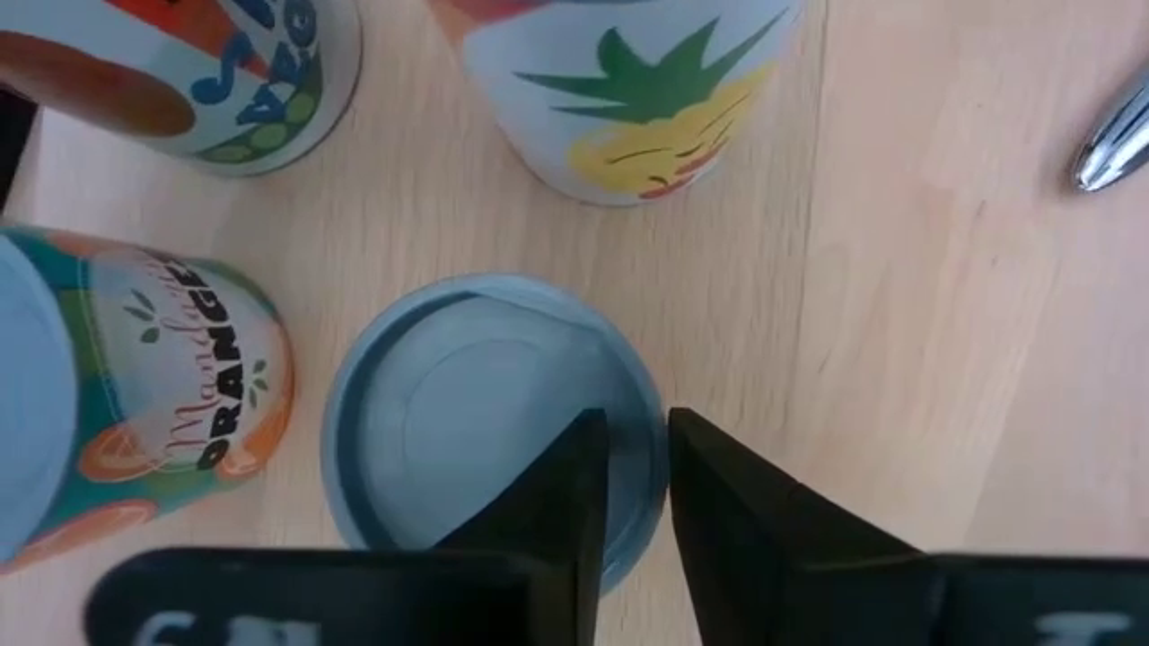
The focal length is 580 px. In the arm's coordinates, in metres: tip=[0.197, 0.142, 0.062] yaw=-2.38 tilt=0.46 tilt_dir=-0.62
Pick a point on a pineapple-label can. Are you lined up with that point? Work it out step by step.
Pineapple-label can: pixel (618, 90)
Where the gripper would land: (635, 414)
Error right in the picture ≈ 0.000 m
Error up in the picture ≈ 0.046 m
Picture right, in the arm's axes = (cos(yaw), sin(yaw)) = (cos(-2.38), sin(-2.38)) = (-0.724, -0.690)
Picture up, in the arm's axes = (-sin(yaw), cos(yaw)) = (0.690, -0.724)
Move = error right × picture right + error up × picture up = 0.000 × (-0.724, -0.690) + 0.046 × (0.690, -0.724) = (0.032, -0.033) m
Target = tip + move = (0.197, 0.142) + (0.032, -0.033) = (0.229, 0.109) m
Distance to move = √(0.032² + (-0.033)²) = 0.046 m
Lined up (within 0.02 m)? 0.046 ≥ 0.02, so no
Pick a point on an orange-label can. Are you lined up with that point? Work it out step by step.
Orange-label can: pixel (155, 388)
Where the gripper would land: (635, 414)
Error right in the picture ≈ -0.081 m
Error up in the picture ≈ 0.008 m
Picture right, in the arm's axes = (cos(yaw), sin(yaw)) = (cos(-2.38), sin(-2.38)) = (-0.724, -0.690)
Picture up, in the arm's axes = (-sin(yaw), cos(yaw)) = (0.690, -0.724)
Move = error right × picture right + error up × picture up = -0.081 × (-0.724, -0.690) + 0.008 × (0.690, -0.724) = (0.064, 0.050) m
Target = tip + move = (0.197, 0.142) + (0.064, 0.050) = (0.261, 0.192) m
Distance to move = √(0.064² + 0.050²) = 0.081 m
Lined up (within 0.02 m)? 0.081 ≥ 0.02, so no
